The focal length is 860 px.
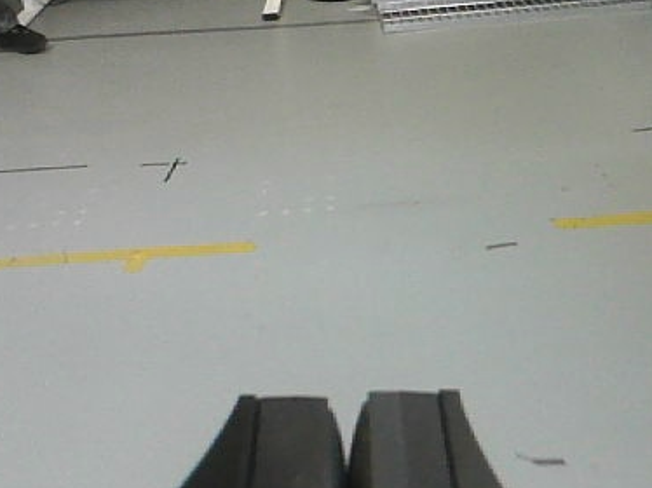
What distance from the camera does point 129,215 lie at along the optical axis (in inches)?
81.10

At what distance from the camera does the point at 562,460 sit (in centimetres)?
128.3

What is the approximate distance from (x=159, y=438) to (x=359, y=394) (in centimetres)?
33.3

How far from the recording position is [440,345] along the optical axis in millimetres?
1538

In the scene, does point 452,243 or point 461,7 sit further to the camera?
point 461,7

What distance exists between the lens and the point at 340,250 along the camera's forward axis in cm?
184.4

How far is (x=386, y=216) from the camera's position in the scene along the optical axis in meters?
1.95

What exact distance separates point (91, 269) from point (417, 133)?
3.098ft

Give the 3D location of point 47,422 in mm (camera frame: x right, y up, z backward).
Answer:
(-464, -299, -1460)

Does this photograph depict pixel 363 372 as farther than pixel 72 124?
No

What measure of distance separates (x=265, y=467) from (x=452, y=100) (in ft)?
8.01

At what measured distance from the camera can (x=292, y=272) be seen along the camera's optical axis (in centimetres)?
178.5

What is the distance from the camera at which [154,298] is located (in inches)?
68.75

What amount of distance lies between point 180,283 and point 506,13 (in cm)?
184.5

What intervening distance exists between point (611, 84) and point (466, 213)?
2.813ft

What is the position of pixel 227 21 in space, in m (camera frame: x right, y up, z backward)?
(-0.378, 0.856, -3.314)

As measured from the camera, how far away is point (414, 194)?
2025 mm

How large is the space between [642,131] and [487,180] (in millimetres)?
478

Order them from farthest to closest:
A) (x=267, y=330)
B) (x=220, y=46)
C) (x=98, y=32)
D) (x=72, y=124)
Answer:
(x=98, y=32), (x=220, y=46), (x=72, y=124), (x=267, y=330)

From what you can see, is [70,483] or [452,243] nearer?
[70,483]

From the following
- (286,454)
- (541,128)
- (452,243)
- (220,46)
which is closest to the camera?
(286,454)

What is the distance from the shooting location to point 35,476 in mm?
1357

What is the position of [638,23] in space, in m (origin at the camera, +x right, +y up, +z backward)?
(1.062, 0.750, -2.906)
